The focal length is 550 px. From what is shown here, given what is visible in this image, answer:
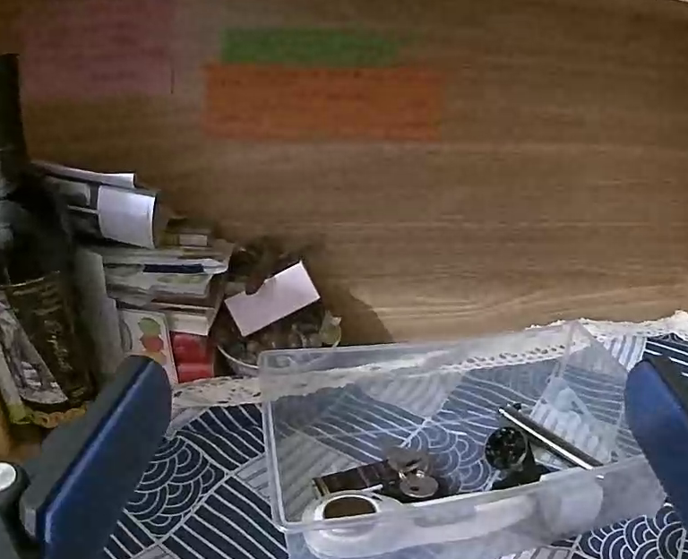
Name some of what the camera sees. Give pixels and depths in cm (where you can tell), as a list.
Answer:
- clear plastic box [301, 433]
- dark wine bottle [19, 245]: 29.0 cm
- small round black dial [504, 446]: 37.3 cm
- thin metal rod [546, 435]: 38.9 cm
- dark metal clip [364, 482]

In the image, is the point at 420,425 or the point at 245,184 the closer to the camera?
the point at 420,425

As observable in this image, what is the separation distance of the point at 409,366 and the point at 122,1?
38.5 cm

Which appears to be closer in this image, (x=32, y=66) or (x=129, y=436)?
(x=129, y=436)

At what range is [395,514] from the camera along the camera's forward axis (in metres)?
0.262

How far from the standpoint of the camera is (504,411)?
419 mm

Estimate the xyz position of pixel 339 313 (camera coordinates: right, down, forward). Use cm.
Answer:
(-0.5, 3.4, 53.8)

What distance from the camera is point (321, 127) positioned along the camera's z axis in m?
0.458

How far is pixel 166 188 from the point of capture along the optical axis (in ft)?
1.539

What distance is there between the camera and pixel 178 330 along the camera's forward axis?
16.12 inches

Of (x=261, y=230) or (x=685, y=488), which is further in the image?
(x=261, y=230)

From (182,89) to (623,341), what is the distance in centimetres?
47.3

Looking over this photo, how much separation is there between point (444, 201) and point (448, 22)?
0.532ft

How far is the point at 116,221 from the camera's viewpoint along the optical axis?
355 millimetres

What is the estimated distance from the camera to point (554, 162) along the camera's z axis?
488 millimetres

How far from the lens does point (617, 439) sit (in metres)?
0.385

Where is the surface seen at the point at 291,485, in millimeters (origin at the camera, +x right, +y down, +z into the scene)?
(-39, 146, 370)

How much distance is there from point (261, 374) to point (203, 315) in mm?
74
